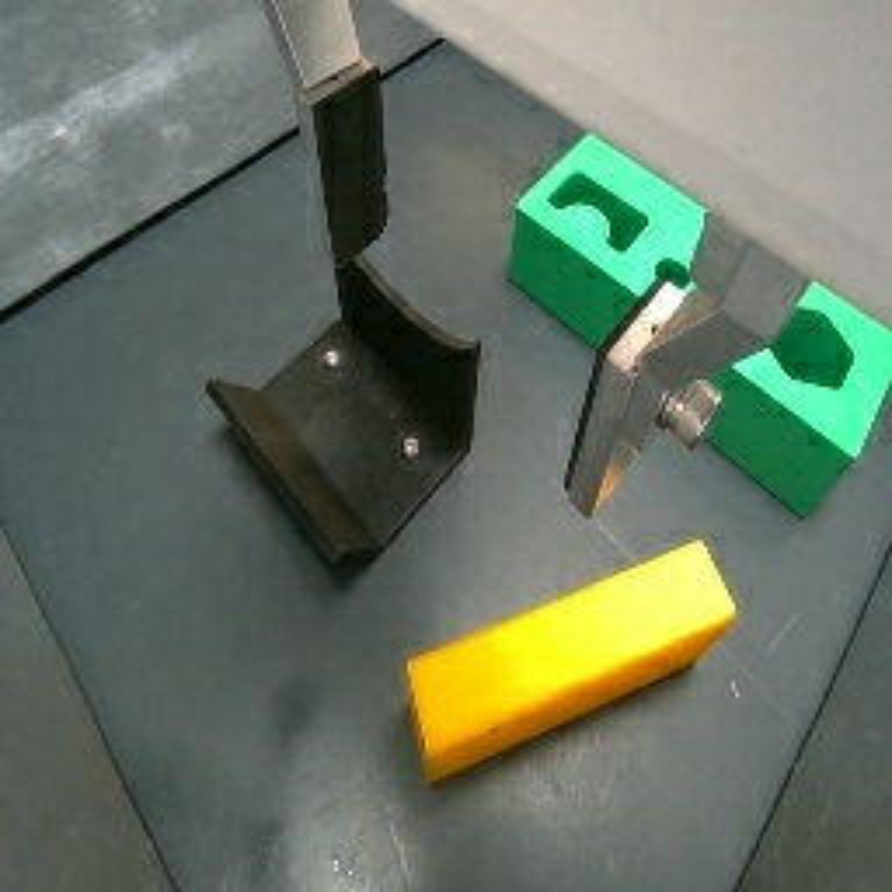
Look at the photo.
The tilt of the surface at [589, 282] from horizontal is 90 degrees.
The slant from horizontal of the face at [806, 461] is 88 degrees.
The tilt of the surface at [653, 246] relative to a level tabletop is 1 degree.
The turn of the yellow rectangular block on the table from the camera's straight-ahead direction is 70 degrees.
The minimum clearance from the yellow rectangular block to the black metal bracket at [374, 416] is 5.8 cm.
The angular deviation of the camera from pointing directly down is 35 degrees.
